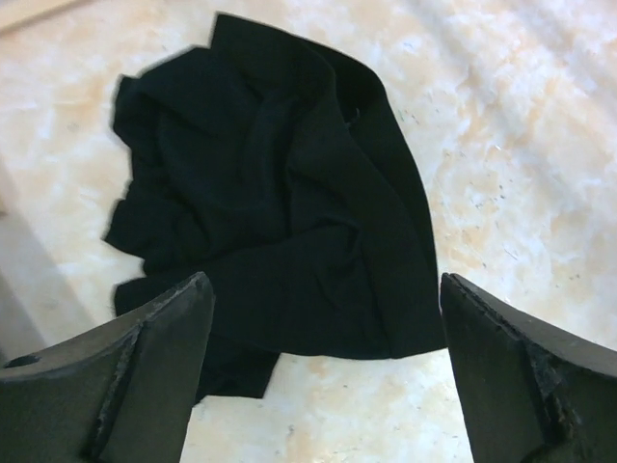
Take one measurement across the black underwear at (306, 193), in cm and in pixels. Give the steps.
True span ≈ 19.7 cm
Endpoints: (108, 228), (419, 174)
Span in the image = √((419 - 108)² + (228 - 174)²) = 316 px
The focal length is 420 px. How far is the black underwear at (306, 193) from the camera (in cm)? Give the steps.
Depth = focal length × true span / span in the image = 420 × 19.7 / 316 = 26.2 cm
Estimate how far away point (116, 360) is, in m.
0.08
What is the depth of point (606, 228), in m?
0.30
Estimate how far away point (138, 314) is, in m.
0.11
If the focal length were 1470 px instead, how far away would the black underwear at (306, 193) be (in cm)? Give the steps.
Depth = focal length × true span / span in the image = 1470 × 19.7 / 316 = 91.6 cm
